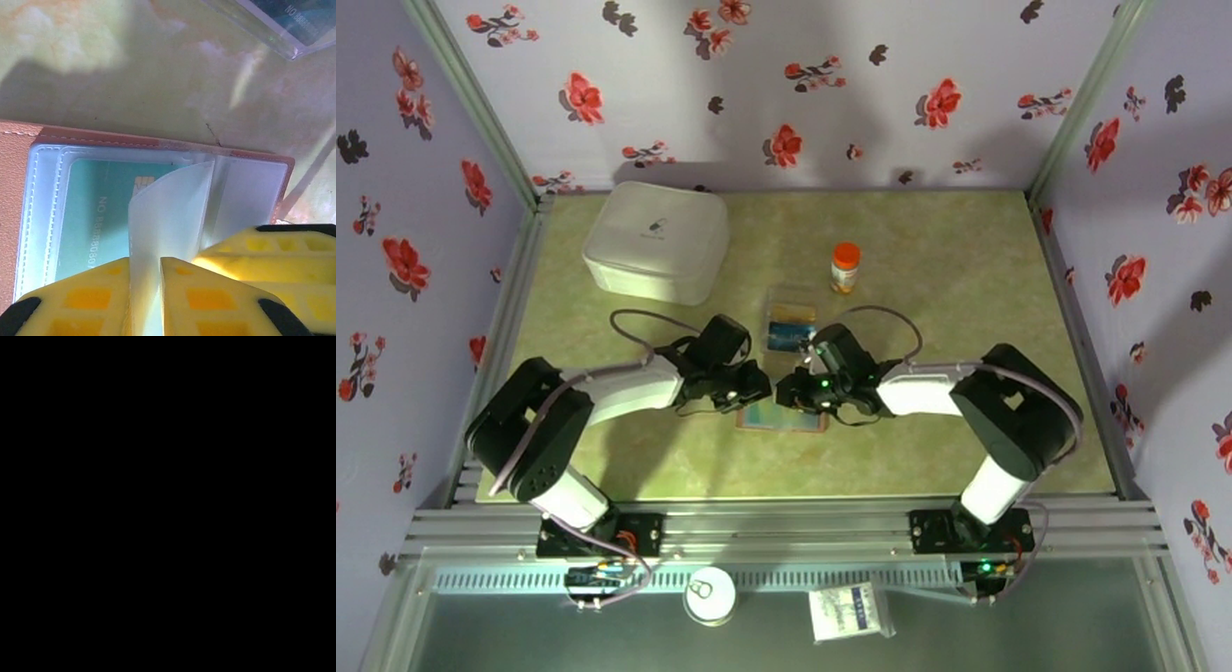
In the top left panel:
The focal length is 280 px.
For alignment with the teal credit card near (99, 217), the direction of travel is left.
